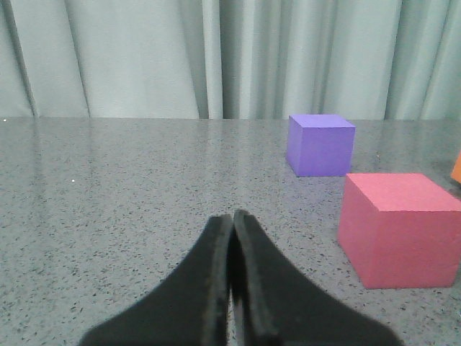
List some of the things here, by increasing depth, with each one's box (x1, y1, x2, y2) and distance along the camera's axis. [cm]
- red block: [338, 174, 461, 288], 22.2 cm
- purple block: [286, 115, 355, 177], 39.6 cm

